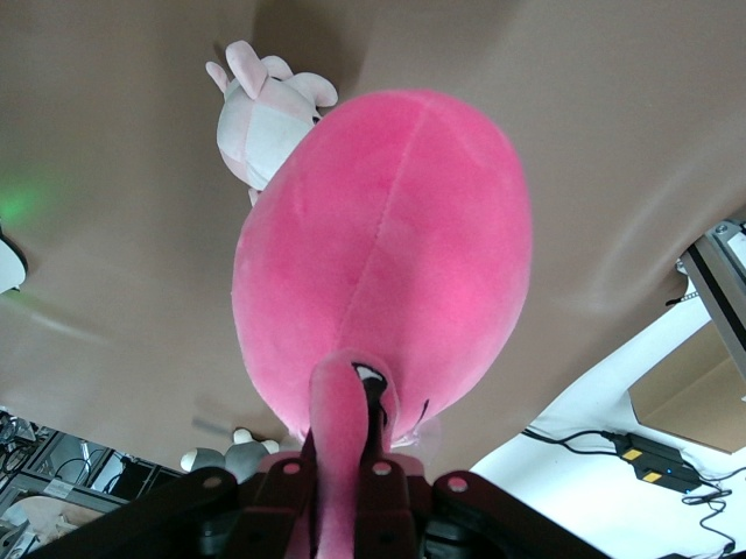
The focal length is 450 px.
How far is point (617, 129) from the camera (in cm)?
46.4
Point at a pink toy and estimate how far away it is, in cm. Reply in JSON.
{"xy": [387, 238], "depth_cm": 16.3}
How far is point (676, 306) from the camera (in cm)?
61.2
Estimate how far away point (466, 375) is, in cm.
17.2
